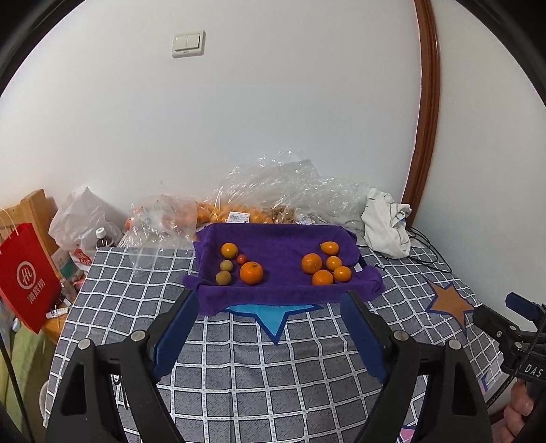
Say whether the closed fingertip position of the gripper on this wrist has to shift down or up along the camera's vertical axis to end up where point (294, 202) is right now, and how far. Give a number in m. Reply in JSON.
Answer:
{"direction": "up", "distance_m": 0.129}

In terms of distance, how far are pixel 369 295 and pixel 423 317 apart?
0.426ft

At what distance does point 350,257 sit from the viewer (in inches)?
17.39

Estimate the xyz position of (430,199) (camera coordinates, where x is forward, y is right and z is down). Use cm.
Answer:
(59.9, 59.3, -13.5)

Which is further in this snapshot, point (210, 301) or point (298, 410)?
point (210, 301)

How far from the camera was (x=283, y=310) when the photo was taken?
0.339m

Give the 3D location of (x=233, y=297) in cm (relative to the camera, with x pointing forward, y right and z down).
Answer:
(32.9, -5.9, 10.0)

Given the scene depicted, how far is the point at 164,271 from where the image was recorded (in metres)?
0.384

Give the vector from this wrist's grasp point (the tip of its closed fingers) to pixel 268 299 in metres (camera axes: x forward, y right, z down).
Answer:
(0.205, -0.002, 0.070)

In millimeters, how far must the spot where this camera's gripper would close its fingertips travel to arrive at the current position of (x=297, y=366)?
195

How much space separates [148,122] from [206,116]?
0.578ft

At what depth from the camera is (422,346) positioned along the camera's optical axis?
6.2cm

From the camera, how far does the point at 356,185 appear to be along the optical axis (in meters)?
0.570

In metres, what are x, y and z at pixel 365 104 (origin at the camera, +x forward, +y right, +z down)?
(0.510, 0.300, -0.415)

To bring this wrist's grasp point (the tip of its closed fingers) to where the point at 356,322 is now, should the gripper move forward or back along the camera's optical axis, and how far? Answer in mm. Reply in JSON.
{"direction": "back", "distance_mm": 40}

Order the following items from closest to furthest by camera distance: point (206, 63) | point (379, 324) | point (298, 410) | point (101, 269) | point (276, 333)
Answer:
point (379, 324), point (298, 410), point (276, 333), point (101, 269), point (206, 63)

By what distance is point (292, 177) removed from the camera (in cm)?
58.8

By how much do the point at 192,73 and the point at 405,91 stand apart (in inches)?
27.00

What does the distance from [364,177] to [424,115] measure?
0.361 meters

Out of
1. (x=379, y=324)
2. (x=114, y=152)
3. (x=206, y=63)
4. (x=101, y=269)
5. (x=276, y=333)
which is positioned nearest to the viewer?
(x=379, y=324)

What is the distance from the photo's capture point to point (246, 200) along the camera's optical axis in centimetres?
57.2

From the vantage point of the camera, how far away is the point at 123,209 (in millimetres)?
578

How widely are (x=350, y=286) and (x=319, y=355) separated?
139 mm

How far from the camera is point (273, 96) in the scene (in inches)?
18.92

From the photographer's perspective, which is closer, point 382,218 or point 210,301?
point 210,301

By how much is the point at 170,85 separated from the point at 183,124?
129mm
